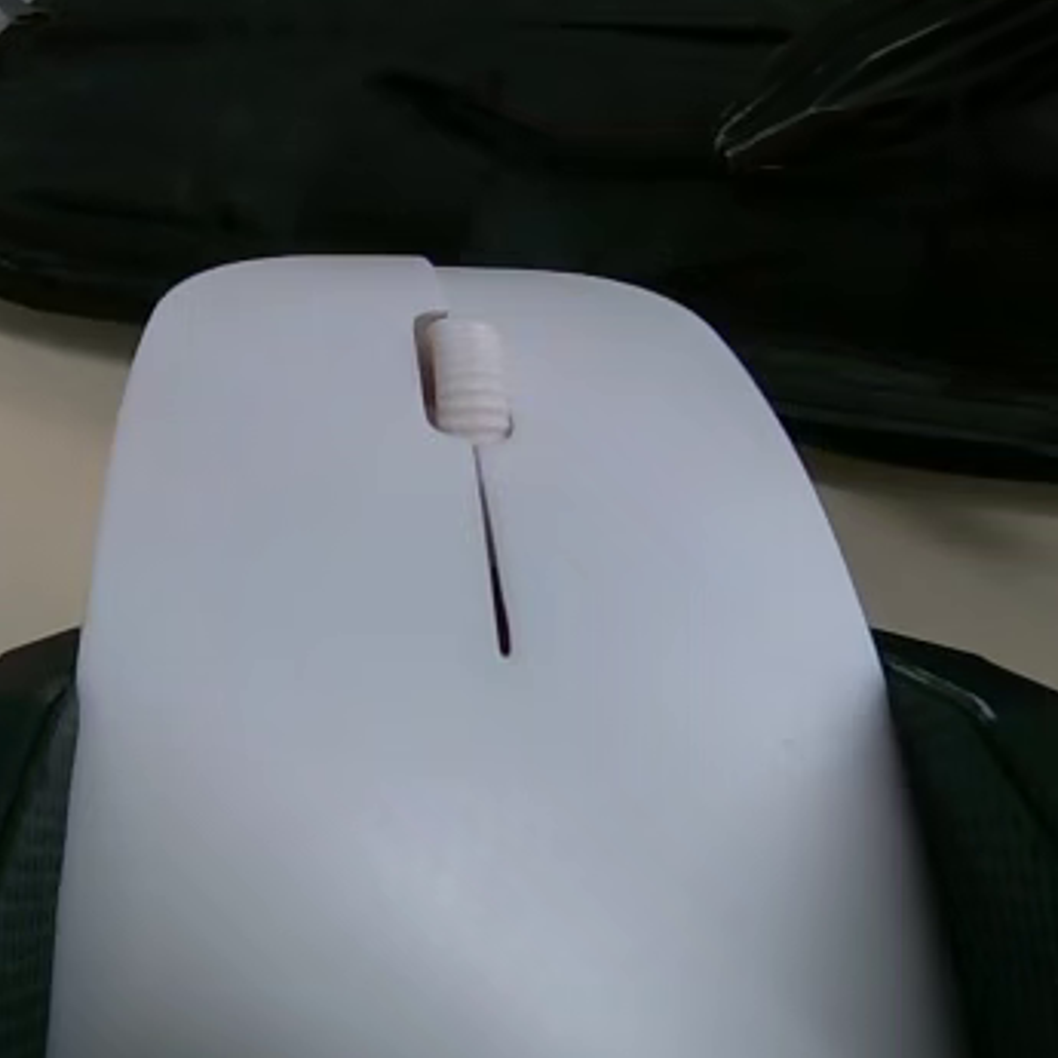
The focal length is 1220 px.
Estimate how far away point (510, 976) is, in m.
0.069
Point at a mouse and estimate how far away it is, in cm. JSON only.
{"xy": [501, 939], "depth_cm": 7.0}
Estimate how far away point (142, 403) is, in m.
0.100
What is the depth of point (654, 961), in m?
0.070
